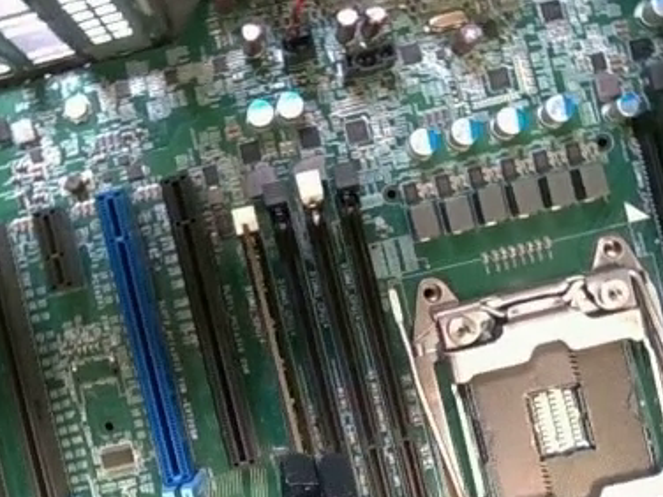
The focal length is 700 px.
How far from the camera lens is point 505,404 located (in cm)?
21.3

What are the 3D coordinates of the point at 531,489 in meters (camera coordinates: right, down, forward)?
(0.060, 0.073, 0.213)

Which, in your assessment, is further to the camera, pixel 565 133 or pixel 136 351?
pixel 565 133

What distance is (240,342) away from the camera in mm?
212

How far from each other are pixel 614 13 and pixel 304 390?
15.0 centimetres

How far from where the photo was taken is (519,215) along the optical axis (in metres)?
0.215

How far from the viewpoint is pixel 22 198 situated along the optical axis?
0.691 ft

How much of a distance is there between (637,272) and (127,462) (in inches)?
6.51

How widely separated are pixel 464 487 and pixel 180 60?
158 millimetres

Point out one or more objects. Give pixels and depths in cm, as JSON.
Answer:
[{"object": "CPU socket", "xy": [563, 420], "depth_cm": 21.6}, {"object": "stick", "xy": [275, 360], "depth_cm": 21.0}]

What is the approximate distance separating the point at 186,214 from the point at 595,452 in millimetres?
142

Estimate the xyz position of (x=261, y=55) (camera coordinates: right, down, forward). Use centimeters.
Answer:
(-2.2, -6.0, 21.7)

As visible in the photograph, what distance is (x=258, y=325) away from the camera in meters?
0.212

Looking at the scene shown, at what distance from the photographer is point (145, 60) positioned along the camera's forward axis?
21.6 cm

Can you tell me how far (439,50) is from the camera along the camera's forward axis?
221 mm

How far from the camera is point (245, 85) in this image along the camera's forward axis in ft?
0.711
